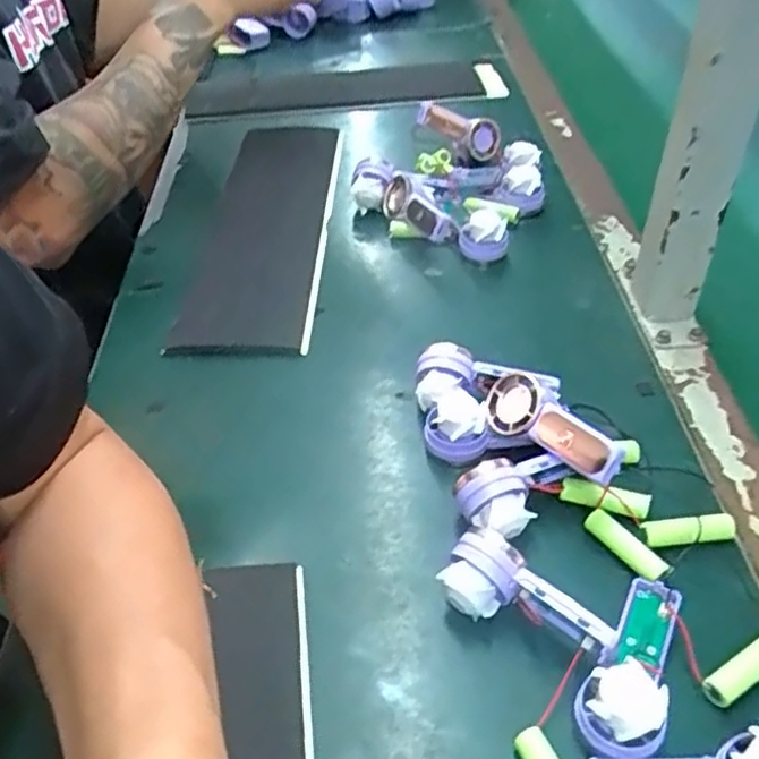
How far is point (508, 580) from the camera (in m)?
0.376
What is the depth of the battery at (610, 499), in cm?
45.6
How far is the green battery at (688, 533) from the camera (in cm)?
43.3
